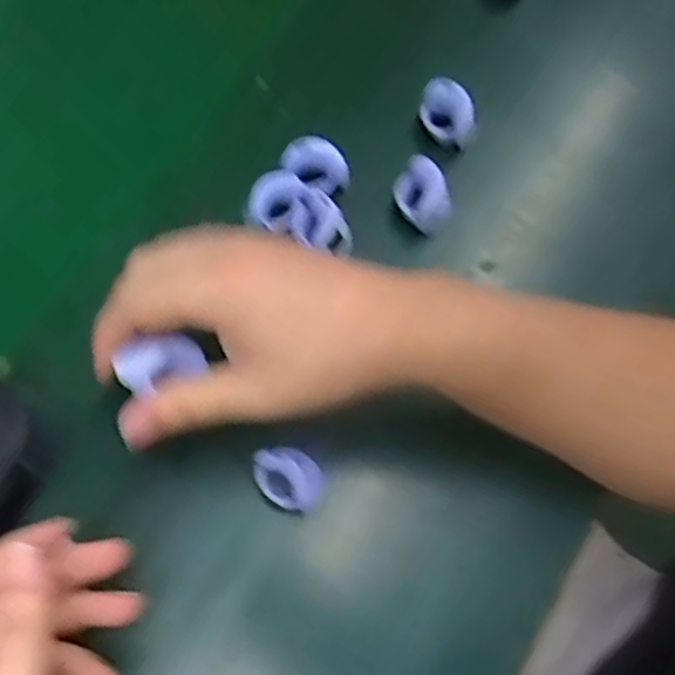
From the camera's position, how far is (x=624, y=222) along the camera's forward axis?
67.4 cm

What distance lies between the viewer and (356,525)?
514 mm

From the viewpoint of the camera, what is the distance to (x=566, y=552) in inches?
19.36

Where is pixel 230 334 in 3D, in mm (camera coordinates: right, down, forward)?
(-48, -1, 319)

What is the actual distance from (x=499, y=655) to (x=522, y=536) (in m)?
0.097

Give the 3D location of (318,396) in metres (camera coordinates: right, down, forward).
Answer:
(-0.009, 0.027, 0.326)

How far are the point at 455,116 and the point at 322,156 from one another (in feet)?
0.335

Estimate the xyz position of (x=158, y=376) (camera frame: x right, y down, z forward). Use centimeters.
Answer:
(-8.4, 1.8, 33.1)

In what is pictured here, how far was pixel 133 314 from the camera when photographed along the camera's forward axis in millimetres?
323

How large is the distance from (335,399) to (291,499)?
0.082m

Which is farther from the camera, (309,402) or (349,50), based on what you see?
(349,50)

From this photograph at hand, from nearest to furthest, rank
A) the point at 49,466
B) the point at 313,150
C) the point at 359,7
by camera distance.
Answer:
the point at 49,466 < the point at 313,150 < the point at 359,7

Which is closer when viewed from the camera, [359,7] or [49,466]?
[49,466]

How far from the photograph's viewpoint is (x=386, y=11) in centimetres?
83.0

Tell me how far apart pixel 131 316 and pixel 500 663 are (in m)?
0.376

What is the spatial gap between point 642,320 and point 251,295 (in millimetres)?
202

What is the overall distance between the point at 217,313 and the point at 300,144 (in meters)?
0.179

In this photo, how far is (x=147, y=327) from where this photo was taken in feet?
1.062

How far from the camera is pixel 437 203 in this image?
47.0cm

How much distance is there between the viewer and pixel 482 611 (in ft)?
1.698

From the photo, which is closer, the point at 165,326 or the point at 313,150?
the point at 165,326

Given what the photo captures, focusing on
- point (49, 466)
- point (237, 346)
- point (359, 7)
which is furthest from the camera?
point (359, 7)

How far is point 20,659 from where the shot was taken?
0.846 feet
